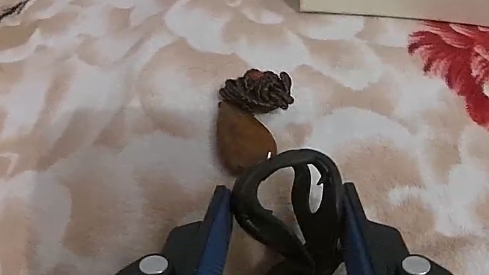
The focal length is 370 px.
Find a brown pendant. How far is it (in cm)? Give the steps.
Position in the image: (245, 143)
Opposite edges: (216, 144), (259, 122)
Size in pixels = √((259 - 216)² + (144 - 122)²) = 48 px
Physical size ≈ 2.2 cm
Depth = focal length · physical size / size in pixels = 370 · 2.2 / 48 = 17.0 cm
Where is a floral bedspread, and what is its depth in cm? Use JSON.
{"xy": [11, 97], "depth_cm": 17.6}
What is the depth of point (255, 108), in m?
0.174
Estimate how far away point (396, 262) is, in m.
0.079
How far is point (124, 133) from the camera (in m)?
0.165
